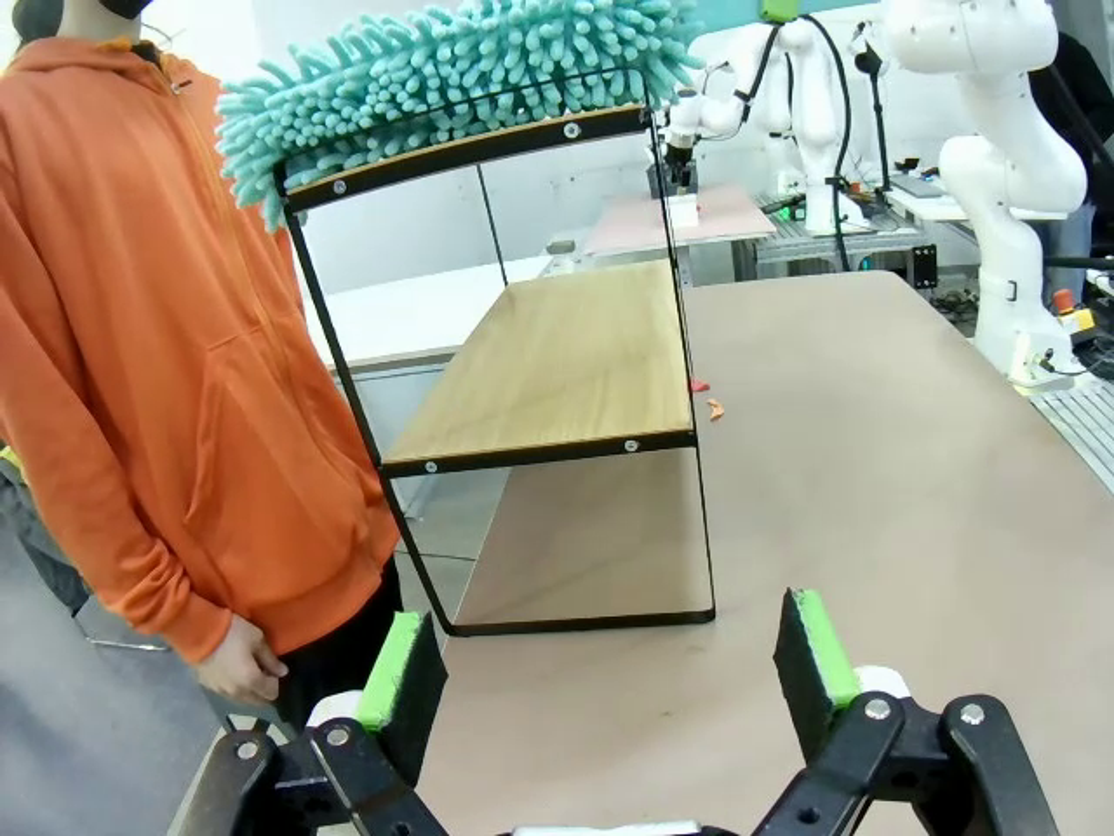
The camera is 34 cm above the tabletop.
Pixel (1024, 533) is 0 cm above the tabletop.
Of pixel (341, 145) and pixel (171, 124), pixel (171, 124) is higher.
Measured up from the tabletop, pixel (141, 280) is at 31 cm.
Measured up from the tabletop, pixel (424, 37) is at 40 cm.
